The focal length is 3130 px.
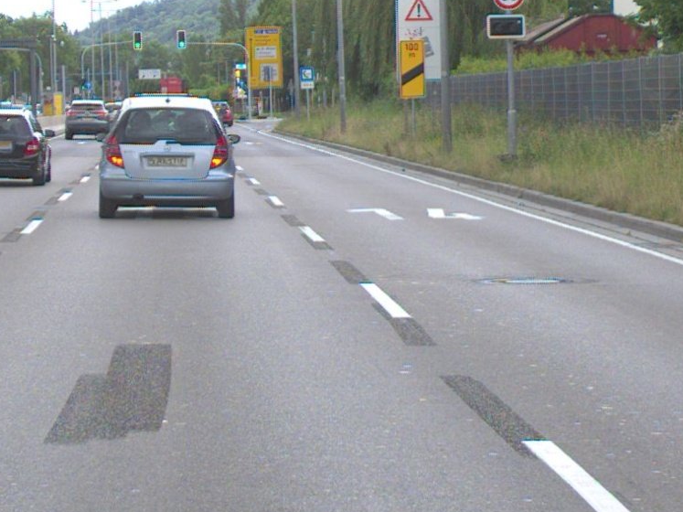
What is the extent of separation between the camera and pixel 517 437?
46.9 ft

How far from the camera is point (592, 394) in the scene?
16444 mm

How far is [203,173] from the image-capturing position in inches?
1545

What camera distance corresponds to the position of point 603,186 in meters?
45.0

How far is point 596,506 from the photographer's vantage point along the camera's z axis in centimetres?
1185

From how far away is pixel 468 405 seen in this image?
15.7 m

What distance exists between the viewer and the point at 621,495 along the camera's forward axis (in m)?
12.2

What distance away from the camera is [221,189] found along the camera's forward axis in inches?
1549

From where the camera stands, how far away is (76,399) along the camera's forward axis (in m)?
16.1
